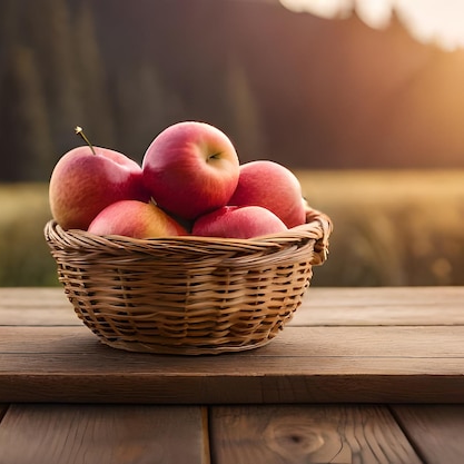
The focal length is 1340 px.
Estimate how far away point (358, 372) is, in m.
1.04
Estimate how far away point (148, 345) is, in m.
1.13
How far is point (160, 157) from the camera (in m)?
1.15
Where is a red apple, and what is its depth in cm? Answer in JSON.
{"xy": [91, 185], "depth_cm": 116.7}
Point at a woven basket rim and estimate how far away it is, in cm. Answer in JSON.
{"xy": [203, 244], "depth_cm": 107.5}
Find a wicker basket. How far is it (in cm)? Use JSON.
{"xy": [187, 286], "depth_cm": 108.9}
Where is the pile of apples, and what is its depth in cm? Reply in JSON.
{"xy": [174, 188], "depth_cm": 114.8}
